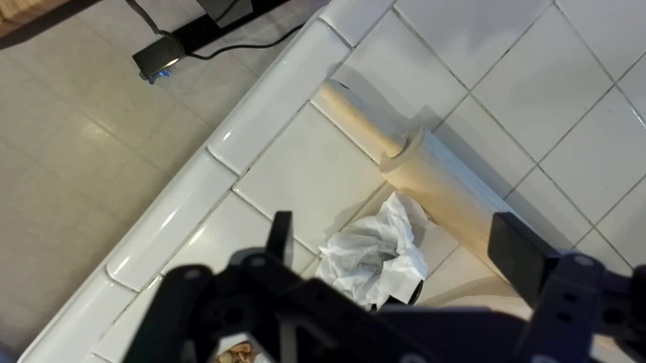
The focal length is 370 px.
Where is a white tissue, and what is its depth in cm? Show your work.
Location: (373, 266)
Opposite edges: (348, 225), (421, 280)
Span in the image = sqrt((421 - 348)**2 + (280 - 225)**2) = 91 px
Real span ~ 8.5 cm
Depth = focal length * real span / span in the image = 370 * 8.5 / 91 = 34.6 cm
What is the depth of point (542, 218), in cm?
40.4
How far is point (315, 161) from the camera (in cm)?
35.6
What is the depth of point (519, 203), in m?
0.40
